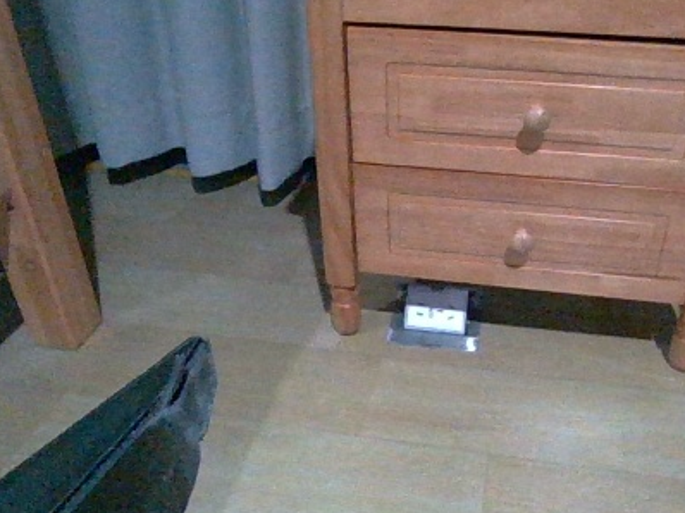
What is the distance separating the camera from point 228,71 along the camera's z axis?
104.2 cm

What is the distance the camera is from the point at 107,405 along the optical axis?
8.8cm

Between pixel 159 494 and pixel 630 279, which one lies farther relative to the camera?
pixel 630 279

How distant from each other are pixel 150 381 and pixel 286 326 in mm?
830

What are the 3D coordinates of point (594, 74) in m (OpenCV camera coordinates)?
(0.220, -0.158, 0.572)

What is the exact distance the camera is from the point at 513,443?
0.725 metres

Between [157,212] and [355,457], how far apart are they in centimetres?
64.1

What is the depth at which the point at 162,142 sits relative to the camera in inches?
46.37

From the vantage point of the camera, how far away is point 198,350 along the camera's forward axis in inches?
3.92

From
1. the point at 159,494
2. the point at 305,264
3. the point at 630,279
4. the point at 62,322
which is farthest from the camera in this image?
the point at 305,264

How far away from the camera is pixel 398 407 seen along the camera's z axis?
78.1 cm

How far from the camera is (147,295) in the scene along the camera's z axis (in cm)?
99.9

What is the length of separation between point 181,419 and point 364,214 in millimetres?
618

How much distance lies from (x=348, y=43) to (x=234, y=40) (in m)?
0.456

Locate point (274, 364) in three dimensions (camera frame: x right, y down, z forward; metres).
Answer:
(-0.080, 0.130, 0.857)

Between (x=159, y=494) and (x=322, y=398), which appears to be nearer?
(x=159, y=494)

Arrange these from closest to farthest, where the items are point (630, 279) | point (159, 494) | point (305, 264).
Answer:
1. point (159, 494)
2. point (630, 279)
3. point (305, 264)

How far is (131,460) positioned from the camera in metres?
0.083

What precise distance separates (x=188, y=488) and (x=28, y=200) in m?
0.705

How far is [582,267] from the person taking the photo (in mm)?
675

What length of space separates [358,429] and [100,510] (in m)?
0.701

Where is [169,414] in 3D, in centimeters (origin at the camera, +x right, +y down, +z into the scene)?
(-2.1, 2.0, 9.0)

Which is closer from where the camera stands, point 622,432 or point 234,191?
point 622,432
